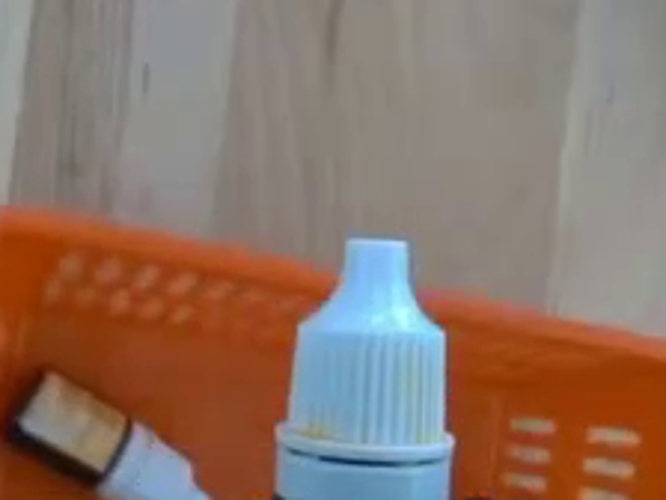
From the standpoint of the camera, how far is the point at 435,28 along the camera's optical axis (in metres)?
0.256

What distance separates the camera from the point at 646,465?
0.687 ft

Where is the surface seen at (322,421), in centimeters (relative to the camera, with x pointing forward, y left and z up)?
(8.9, 0.1, -1.6)

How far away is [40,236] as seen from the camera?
15.8cm

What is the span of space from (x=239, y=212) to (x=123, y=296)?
0.046 metres

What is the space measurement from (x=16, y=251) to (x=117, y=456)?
53 millimetres

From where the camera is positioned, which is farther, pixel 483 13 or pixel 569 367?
pixel 483 13

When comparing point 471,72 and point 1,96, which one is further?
point 471,72

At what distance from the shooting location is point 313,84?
0.241 metres

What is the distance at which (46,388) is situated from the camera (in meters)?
0.190

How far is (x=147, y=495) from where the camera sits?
0.653 feet

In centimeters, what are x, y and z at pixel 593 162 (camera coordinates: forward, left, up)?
(27.3, -7.0, 2.3)

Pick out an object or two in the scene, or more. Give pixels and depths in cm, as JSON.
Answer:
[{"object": "small dark bottle", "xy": [361, 462], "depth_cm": 8.7}, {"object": "white cap", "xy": [367, 361], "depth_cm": 8.8}, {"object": "orange crate", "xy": [518, 391], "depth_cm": 23.8}]

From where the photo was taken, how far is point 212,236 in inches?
8.96

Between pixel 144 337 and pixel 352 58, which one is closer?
pixel 144 337

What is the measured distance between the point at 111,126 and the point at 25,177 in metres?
0.023

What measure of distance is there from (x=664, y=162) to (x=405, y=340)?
0.699ft

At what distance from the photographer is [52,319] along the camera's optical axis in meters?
0.208
